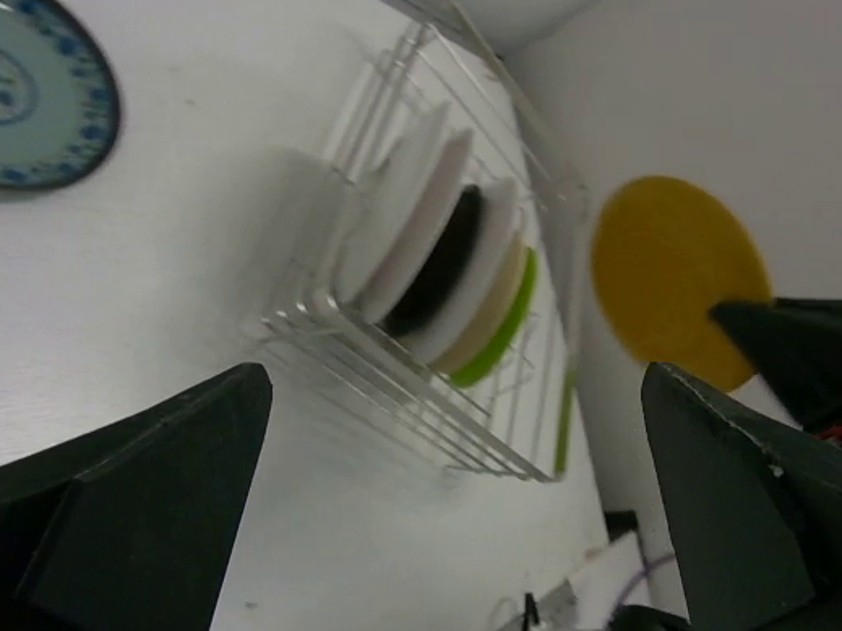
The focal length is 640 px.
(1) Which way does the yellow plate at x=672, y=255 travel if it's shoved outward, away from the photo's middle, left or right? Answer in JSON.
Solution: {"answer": "right"}
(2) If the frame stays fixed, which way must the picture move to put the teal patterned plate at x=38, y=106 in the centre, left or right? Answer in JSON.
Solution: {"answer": "right"}
